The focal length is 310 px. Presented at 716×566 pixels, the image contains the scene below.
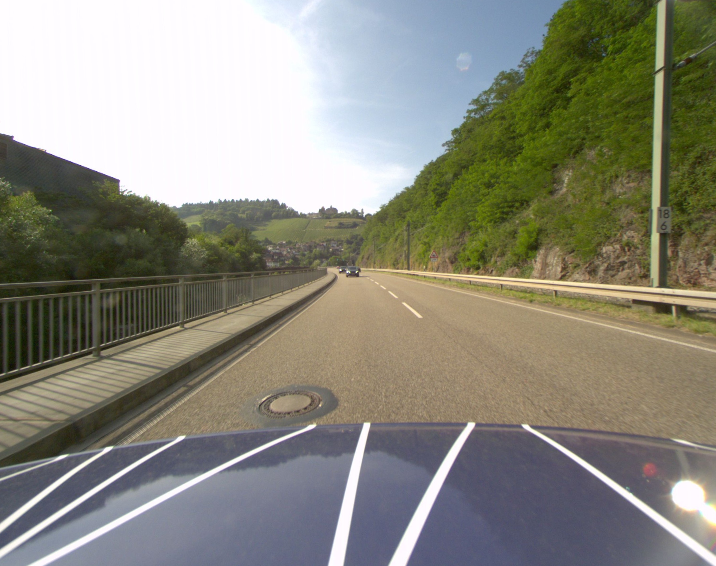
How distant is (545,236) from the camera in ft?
77.6

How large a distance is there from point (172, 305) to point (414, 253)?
2677 inches

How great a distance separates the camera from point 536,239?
24673mm

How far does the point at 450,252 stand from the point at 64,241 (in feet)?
143

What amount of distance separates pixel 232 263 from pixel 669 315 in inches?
2903

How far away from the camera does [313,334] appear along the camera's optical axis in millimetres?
8012

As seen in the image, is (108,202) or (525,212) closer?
(525,212)

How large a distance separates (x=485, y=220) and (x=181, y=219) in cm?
4374

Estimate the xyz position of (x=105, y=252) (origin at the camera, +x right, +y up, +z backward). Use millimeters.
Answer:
(-24064, 2986, -30330)

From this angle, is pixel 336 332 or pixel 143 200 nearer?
pixel 336 332

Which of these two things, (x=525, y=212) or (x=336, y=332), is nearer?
(x=336, y=332)

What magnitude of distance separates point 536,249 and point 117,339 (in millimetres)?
27255

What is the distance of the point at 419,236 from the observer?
249ft

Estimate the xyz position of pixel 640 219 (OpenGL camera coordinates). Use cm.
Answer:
(1397, 312, -1462)

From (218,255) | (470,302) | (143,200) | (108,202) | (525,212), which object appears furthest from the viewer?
(218,255)

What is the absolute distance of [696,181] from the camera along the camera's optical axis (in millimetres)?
12338

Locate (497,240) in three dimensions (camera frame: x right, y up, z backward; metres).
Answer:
(15.25, 4.65, -32.85)

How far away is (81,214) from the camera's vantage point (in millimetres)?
33869

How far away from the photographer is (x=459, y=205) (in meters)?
48.6

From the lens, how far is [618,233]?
15633 mm

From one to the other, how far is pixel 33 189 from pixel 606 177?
54.2m

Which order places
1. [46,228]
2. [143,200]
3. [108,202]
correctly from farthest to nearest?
[143,200] → [108,202] → [46,228]

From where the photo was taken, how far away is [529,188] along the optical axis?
94.3 feet
